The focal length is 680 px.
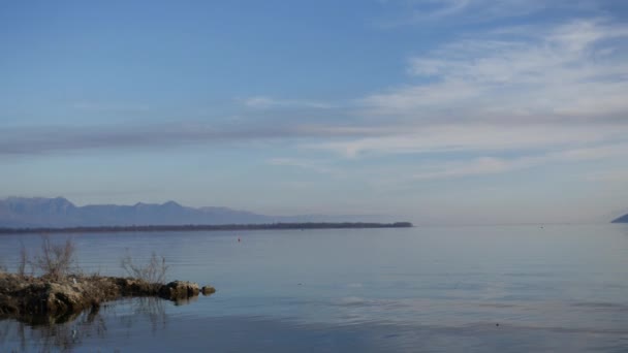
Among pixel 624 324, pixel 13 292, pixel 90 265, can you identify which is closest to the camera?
pixel 624 324

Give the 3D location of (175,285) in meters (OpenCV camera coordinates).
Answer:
(-6.65, 5.21, 32.69)

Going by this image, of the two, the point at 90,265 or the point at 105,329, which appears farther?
the point at 90,265

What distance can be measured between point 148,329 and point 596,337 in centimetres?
1459

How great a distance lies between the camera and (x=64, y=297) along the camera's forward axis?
2783 cm

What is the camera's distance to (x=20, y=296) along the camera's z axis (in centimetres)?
2770

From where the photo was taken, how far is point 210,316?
2616 cm

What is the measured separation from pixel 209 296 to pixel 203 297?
1.06 feet

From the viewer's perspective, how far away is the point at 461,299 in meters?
29.7

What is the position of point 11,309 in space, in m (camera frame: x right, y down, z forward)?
(-12.01, 5.28, 27.16)

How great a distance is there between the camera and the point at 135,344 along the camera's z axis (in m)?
20.9

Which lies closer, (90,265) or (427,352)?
(427,352)

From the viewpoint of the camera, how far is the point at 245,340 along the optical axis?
69.8 feet

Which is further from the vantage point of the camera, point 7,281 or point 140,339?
point 7,281

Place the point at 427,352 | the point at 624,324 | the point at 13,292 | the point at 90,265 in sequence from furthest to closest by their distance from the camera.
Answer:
the point at 90,265 → the point at 13,292 → the point at 624,324 → the point at 427,352

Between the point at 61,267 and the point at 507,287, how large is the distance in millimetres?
21638

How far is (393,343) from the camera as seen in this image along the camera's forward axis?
2045 cm

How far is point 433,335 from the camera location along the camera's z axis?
21.5m

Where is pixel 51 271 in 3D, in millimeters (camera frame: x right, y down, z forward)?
(-12266, 4458, 31875)

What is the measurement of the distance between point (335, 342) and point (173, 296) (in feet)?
44.2

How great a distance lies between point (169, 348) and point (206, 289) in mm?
13788

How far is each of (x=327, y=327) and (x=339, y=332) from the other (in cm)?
103
